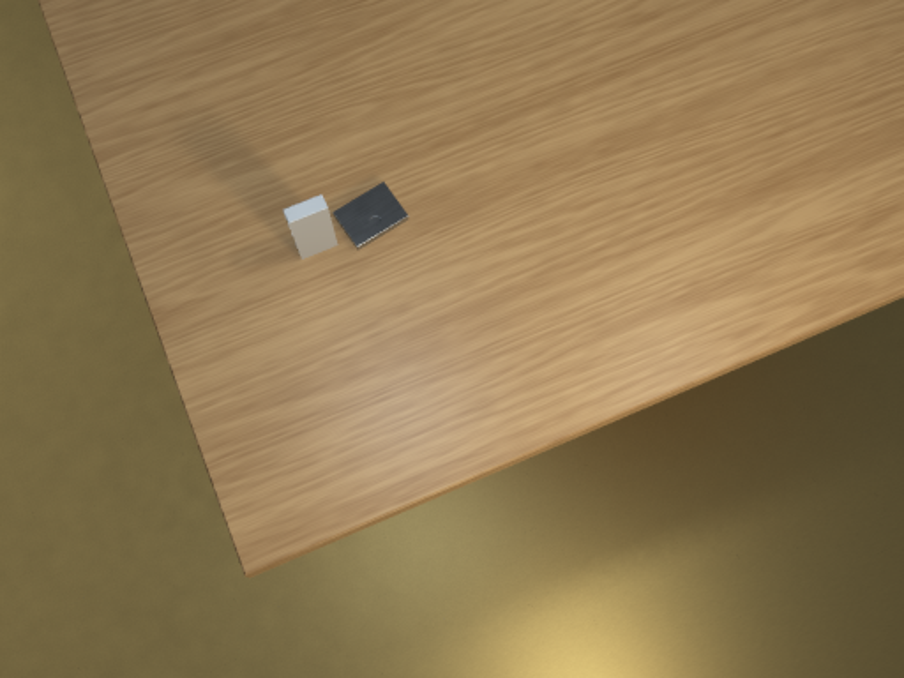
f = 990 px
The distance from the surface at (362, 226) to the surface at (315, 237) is 58 millimeters.
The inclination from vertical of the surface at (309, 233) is 0°.
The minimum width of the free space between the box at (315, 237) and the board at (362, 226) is 11 millimeters.
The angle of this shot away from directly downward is 18°.
